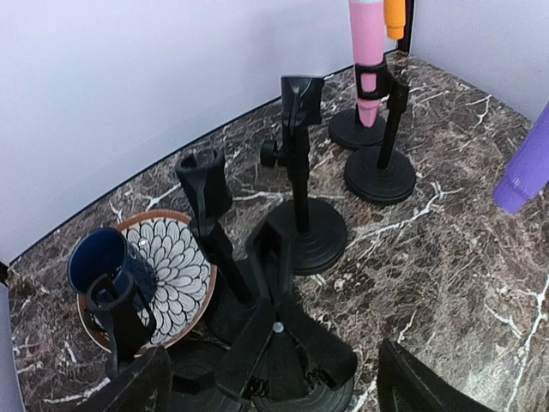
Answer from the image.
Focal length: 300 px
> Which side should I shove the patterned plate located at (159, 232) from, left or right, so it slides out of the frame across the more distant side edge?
Left
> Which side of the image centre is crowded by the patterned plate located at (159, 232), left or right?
Left
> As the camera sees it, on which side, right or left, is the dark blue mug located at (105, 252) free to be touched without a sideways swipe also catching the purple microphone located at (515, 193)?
Left
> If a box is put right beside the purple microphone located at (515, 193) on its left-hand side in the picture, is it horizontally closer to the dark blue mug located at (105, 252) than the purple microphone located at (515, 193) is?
Yes
